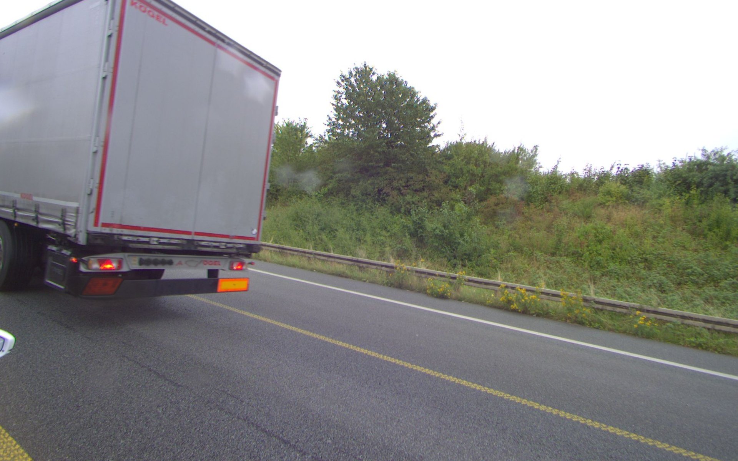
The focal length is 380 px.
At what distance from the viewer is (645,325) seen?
9.55m

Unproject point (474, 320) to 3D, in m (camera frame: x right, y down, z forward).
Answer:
(2.36, 1.74, 8.61)

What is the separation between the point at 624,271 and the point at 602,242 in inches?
60.8

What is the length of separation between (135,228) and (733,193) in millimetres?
21079

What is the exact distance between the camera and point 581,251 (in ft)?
50.2

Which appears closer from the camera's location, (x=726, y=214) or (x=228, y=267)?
(x=228, y=267)

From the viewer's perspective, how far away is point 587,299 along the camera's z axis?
1066 cm

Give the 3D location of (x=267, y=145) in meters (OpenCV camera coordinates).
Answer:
(-1.59, -1.42, 5.85)

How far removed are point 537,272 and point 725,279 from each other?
578cm

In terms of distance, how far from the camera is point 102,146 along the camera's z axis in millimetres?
4085

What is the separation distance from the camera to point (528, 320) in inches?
387

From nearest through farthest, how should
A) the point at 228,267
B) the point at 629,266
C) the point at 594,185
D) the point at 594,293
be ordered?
the point at 228,267
the point at 594,293
the point at 629,266
the point at 594,185

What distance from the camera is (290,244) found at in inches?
744

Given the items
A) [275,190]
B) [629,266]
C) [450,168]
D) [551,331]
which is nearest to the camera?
[275,190]

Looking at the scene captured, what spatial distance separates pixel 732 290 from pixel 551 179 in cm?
985

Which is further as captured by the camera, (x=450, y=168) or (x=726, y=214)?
(x=450, y=168)

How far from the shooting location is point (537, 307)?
428 inches

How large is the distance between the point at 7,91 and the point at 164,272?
3928 mm

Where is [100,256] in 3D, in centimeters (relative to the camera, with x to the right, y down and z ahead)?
(-310, 17, 436)

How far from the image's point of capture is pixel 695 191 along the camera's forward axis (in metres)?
16.7

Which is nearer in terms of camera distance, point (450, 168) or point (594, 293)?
point (594, 293)

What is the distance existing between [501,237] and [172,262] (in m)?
15.0

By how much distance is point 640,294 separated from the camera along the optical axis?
37.9 feet
